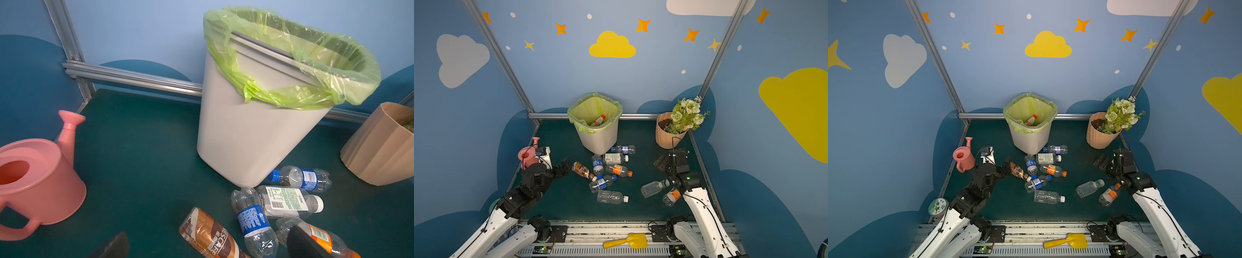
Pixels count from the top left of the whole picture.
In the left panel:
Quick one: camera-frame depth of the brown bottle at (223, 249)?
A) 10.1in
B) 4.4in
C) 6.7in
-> A
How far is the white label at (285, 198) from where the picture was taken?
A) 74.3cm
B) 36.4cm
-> B
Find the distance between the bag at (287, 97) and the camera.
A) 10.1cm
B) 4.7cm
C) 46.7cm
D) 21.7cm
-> D
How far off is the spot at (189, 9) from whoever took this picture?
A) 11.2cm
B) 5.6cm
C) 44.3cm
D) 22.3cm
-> C
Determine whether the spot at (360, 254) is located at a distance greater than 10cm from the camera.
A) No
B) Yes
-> B
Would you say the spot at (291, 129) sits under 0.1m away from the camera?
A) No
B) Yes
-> A
